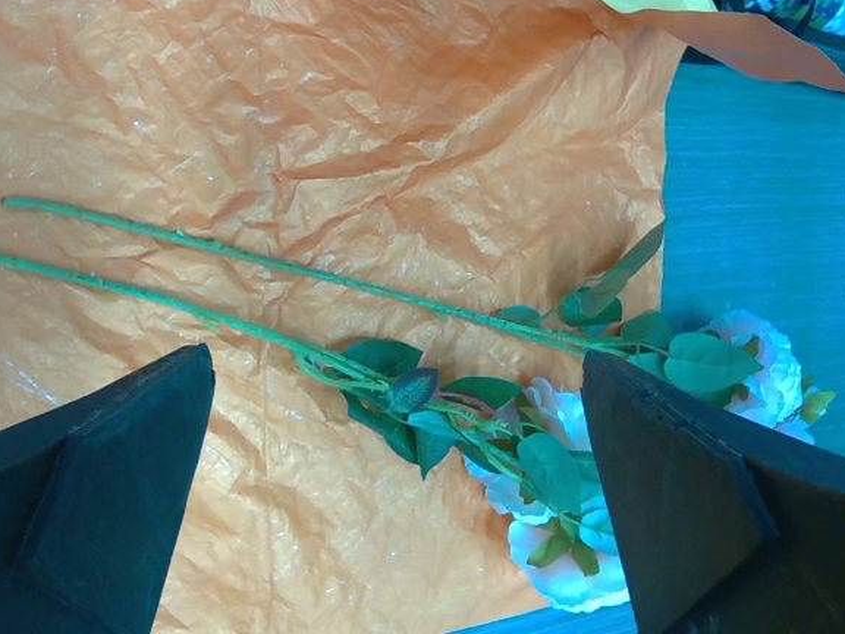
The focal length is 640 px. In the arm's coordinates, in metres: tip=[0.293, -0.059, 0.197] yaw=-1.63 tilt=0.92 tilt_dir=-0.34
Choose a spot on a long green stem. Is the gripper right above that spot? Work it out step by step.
Long green stem: at (175, 237)
Spot straight below the gripper: (272, 320)
Gap right in the picture ~ -0.046 m
Gap up in the picture ~ 0.040 m
Picture right, in the arm's axes = (cos(yaw), sin(yaw)) = (cos(-1.63), sin(-1.63)) = (-0.059, -0.998)
Picture up, in the arm's axes = (-sin(yaw), cos(yaw)) = (0.998, -0.059)
Move = gap right * picture right + gap up * picture up = -0.046 * (-0.059, -0.998) + 0.040 * (0.998, -0.059) = (0.043, 0.044) m
Goal = tip + move = (0.293, -0.059) + (0.043, 0.044) = (0.336, -0.015) m
Distance to move = sqrt(0.043**2 + 0.044**2) = 0.062 m
Lined up (within 0.02 m)? 0.062 >= 0.02, so no
